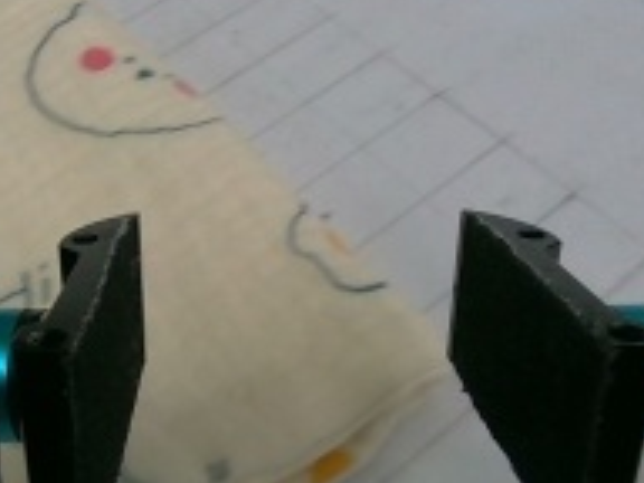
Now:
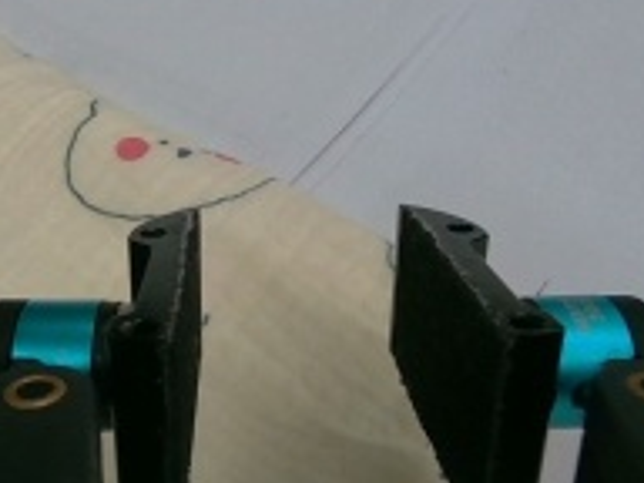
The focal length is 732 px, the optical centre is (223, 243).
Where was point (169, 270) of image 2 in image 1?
on the gripper
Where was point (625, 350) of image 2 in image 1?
on the gripper
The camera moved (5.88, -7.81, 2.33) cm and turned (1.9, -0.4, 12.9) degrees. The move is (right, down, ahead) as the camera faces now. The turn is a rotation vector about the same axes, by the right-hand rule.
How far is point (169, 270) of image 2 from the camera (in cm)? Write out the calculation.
Same point in image 1: it moves with the camera, so can't triangulate
Depth by eye ~ 8.2 cm
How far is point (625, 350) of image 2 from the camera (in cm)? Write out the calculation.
Same point in image 1: it moves with the camera, so can't triangulate
Depth by eye ~ 7.4 cm
